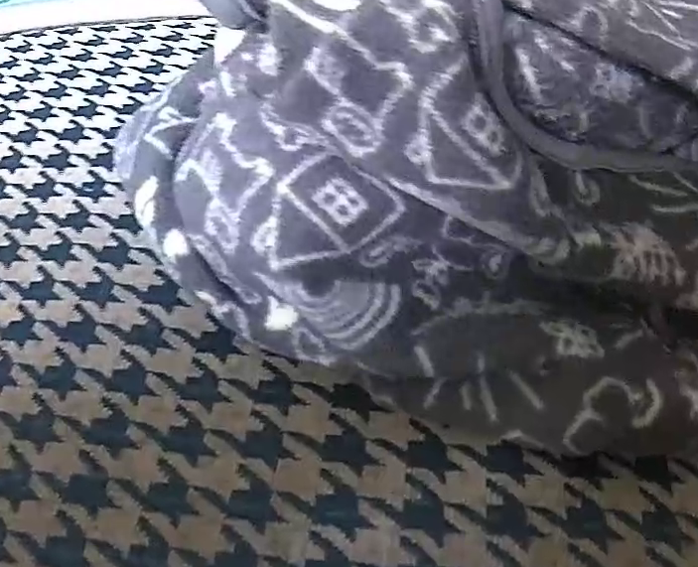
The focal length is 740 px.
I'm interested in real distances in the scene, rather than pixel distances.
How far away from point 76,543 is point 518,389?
0.138 m

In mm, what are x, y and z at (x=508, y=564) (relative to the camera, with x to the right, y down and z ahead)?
(48, 79, 201)

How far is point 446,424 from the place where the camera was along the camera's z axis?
23.1cm

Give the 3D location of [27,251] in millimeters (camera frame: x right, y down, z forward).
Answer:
(-133, -17, 291)

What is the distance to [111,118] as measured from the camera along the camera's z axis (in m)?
0.368

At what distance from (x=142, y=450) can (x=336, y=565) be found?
7.2 cm

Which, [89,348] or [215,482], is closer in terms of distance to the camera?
[215,482]

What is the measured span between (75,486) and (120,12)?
1.184 ft

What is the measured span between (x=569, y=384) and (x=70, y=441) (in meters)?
0.156

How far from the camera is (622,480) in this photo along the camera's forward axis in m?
0.225

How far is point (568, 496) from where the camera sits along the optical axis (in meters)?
0.219

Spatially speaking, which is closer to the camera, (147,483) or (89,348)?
(147,483)

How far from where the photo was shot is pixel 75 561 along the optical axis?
0.624ft

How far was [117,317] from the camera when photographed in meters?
0.264

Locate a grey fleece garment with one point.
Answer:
(543,204)

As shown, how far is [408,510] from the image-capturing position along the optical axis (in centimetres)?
21.2

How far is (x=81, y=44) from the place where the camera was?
1.436 ft
